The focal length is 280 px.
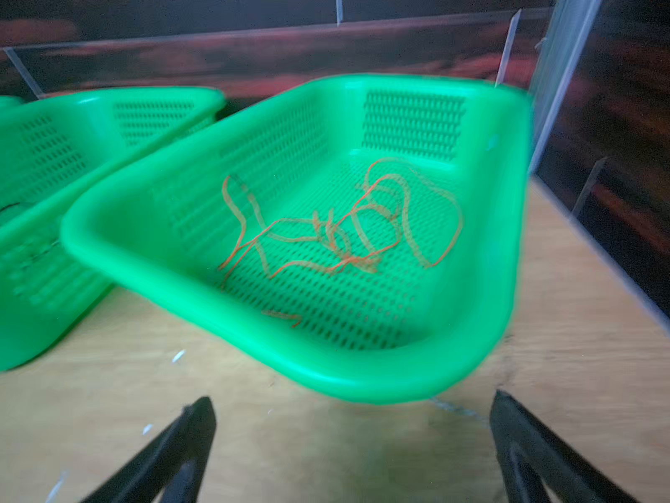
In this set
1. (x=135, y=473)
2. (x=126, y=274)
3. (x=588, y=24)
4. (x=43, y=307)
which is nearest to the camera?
(x=135, y=473)

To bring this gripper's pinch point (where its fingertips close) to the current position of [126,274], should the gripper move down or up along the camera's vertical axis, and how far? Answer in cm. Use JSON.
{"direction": "up", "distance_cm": 3.9}

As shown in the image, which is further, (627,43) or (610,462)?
(627,43)

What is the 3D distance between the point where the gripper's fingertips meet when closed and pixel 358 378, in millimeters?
11

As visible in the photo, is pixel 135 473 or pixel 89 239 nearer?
pixel 135 473

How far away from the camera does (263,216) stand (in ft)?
1.018

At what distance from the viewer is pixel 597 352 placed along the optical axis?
0.601ft

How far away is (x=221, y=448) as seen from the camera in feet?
0.553

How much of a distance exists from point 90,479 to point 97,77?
477 millimetres

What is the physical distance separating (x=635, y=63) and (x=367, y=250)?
319 mm

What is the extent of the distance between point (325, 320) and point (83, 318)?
0.204 meters

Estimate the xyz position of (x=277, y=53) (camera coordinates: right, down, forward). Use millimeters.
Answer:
(-76, -250, 381)

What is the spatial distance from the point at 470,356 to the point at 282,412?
0.131 m

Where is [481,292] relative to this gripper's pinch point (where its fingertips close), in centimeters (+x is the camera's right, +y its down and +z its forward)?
(5.5, -3.4, 1.6)

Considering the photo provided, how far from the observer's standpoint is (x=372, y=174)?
0.374 meters

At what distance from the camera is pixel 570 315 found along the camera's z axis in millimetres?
205

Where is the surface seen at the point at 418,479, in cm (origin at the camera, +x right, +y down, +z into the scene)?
(4.5, 11.3, 14.8)

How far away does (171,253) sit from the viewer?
0.763ft

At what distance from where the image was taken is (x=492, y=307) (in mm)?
104

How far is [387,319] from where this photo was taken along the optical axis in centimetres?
21.4

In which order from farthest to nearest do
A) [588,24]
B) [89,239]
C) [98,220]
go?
[588,24], [98,220], [89,239]

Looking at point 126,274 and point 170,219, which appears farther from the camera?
point 170,219

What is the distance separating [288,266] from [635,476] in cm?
25.3

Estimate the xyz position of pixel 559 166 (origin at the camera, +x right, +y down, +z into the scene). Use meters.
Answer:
(0.313, -0.111, 0.374)

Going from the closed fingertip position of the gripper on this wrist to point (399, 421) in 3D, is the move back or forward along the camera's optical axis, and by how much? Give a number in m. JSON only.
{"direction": "forward", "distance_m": 0.073}

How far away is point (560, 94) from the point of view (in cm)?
35.9

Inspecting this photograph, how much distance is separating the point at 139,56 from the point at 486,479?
560 mm
